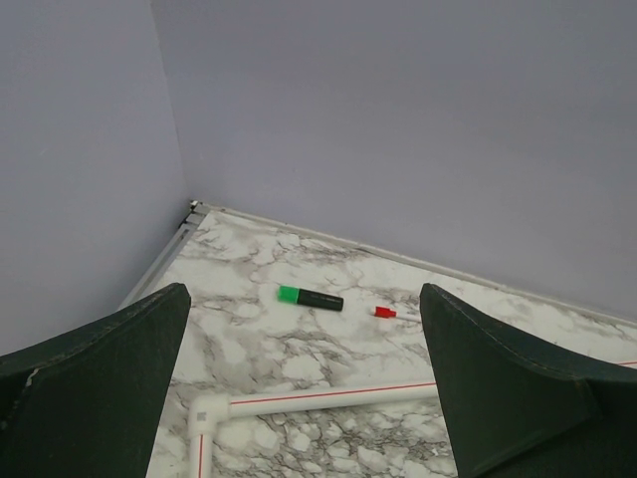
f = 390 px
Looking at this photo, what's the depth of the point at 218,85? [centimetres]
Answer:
58 centimetres
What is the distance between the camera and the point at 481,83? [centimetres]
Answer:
48 centimetres
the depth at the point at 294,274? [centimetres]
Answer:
66 centimetres
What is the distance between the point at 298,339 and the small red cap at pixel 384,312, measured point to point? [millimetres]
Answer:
145 millimetres
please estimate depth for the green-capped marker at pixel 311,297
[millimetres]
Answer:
622 millimetres
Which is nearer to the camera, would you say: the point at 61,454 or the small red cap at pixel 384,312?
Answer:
The point at 61,454
